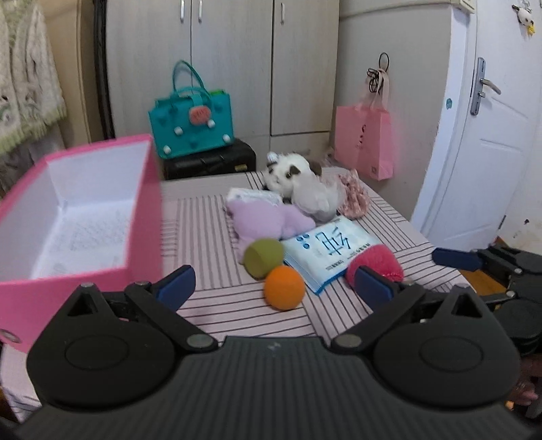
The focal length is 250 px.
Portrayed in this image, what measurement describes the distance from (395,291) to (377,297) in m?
0.01

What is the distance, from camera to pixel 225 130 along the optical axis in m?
0.91

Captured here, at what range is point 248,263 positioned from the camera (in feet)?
0.87

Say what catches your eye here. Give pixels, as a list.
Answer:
- white door [491,135]

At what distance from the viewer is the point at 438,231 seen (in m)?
0.93

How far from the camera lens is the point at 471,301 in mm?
66

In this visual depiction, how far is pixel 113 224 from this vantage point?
0.33 meters

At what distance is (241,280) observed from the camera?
0.27 m

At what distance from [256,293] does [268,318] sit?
3.3cm

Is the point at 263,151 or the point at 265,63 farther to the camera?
the point at 263,151

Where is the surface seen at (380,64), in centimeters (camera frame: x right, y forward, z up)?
(44.0, 84.6, 59.3)

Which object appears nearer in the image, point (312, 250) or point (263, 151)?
point (312, 250)

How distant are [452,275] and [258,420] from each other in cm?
34.7

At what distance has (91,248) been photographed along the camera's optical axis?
0.912 ft

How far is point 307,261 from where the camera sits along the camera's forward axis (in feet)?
0.90

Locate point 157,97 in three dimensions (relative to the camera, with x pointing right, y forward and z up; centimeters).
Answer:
(-47.0, 88.5, 45.3)

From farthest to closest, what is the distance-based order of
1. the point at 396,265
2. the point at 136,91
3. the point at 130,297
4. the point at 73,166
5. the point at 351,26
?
the point at 351,26 → the point at 136,91 → the point at 73,166 → the point at 396,265 → the point at 130,297

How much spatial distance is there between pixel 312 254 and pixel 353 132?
0.86 m
